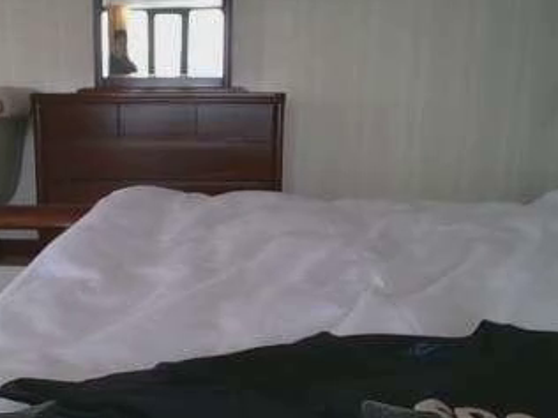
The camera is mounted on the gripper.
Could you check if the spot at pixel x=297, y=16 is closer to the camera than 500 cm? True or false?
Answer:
true
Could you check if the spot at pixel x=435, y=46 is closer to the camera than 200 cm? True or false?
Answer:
false
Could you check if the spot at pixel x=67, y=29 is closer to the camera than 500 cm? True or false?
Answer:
true
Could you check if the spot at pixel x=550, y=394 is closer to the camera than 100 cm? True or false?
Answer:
true
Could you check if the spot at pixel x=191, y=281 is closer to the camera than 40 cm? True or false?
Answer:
false
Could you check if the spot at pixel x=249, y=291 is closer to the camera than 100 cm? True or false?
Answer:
true
